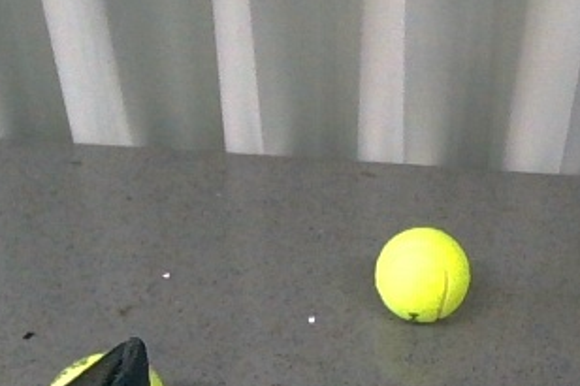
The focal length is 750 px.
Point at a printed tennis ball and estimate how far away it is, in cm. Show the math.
Location: (422, 270)
Edge pixels: (375, 275), (469, 275)
Span in pixels = 469 - 375 = 94 px
Physical span ~ 6.7 cm
Depth = focal length * physical span / span in pixels = 750 * 6.7 / 94 = 53.5 cm
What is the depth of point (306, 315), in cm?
54.8
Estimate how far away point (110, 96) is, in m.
0.74
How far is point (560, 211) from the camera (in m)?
0.70
